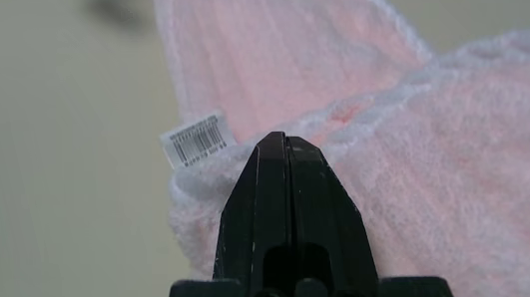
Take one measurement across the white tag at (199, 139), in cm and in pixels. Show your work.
Real size ≈ 2.5 cm
Edge pixels: (166, 155), (228, 126)
Size in the image = √((228 - 166)² + (155 - 126)²) = 68 px
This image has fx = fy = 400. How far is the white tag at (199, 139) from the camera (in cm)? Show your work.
Depth = focal length · real size / size in the image = 400 · 2.5 / 68 = 14.7 cm
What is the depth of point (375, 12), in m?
0.200
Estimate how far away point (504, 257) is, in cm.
10.4
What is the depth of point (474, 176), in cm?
12.2
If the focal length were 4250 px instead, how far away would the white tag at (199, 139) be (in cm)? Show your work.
Depth = focal length · real size / size in the image = 4250 · 2.5 / 68 = 156.2 cm
